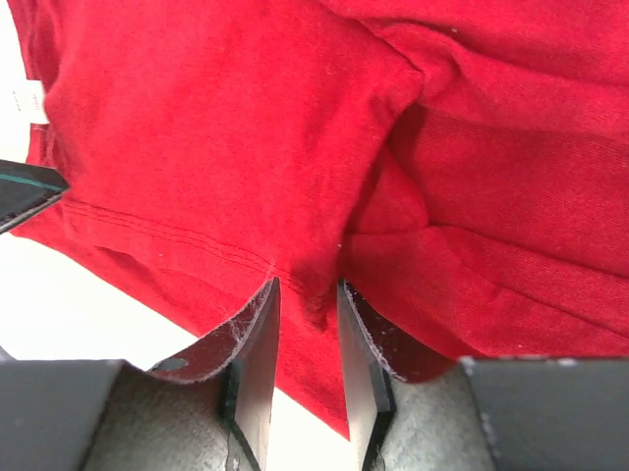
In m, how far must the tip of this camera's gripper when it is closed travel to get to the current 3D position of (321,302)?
0.01

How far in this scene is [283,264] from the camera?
15.8 centimetres

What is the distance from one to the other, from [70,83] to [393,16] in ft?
0.58

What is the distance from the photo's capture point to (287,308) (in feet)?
0.55

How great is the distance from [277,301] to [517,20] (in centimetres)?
11.1

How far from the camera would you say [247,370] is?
73mm

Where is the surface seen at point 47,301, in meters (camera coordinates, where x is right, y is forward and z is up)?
(-0.211, 0.302, -0.052)

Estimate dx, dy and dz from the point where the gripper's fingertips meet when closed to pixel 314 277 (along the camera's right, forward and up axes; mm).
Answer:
(2, 2, 5)

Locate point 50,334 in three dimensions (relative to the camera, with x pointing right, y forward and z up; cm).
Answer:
(-21.6, 31.3, -8.0)

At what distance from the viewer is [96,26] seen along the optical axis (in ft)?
0.61

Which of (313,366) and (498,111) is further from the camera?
(313,366)

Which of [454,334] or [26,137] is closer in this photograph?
[454,334]

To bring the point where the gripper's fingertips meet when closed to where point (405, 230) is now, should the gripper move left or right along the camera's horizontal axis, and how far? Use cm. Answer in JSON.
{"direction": "right", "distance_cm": 3.4}

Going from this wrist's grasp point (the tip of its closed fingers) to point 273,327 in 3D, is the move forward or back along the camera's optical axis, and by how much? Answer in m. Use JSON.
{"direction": "back", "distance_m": 0.029}

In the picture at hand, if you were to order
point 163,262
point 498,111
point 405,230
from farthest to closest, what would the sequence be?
point 163,262 > point 405,230 > point 498,111

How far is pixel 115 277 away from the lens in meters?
0.24

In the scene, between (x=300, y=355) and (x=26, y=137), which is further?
(x=26, y=137)

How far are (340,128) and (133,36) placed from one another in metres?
0.12

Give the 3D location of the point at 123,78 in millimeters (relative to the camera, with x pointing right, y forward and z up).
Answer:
(-91, 184, 76)

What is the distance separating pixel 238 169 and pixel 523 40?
11.0 cm

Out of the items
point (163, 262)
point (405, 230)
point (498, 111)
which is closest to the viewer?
point (498, 111)

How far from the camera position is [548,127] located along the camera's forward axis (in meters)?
0.10

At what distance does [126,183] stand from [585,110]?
200 mm

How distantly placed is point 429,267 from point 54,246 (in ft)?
0.84

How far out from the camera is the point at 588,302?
11.4 centimetres

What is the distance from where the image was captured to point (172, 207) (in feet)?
0.63

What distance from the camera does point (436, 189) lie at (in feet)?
0.43
